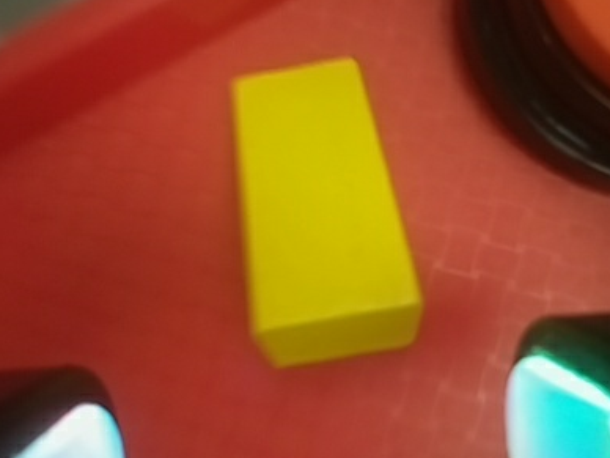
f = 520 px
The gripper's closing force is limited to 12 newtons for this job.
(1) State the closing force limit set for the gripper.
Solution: The gripper's closing force is limited to 12 newtons.
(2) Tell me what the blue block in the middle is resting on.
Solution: The block is yellow; it rests on a red surface.
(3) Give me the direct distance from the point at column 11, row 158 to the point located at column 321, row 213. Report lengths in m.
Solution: The distance from the point at column 11, row 158 to the point located at column 321, row 213 is 0.080 m.
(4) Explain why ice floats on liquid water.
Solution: Ice floats because it is less dense than liquid water.
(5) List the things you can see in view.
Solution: A yellow block, a red textured surface with a raised edge, part of a round black and orange object, and two gripper fingertips.
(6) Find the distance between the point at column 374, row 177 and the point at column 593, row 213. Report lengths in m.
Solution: The Euclidean distance from the point at column 374, row 177 to the point at column 593, row 213 measures 0.052 m.
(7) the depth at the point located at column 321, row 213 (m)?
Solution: The picture puts the point located at column 321, row 213 at a depth of 0.097 m.
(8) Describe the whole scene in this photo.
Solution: A yellow rectangular block lies on a red surface with a faint textured pattern, with a raised red edge at the upper left. Part of a round black and orange object shows at the upper right. The gripper's dark fingers with bright, bluish tips reach in at the two lower corners.
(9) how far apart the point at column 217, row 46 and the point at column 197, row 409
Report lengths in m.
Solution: The straight-line distance between the point at column 217, row 46 and the point at column 197, row 409 is 0.084 m.
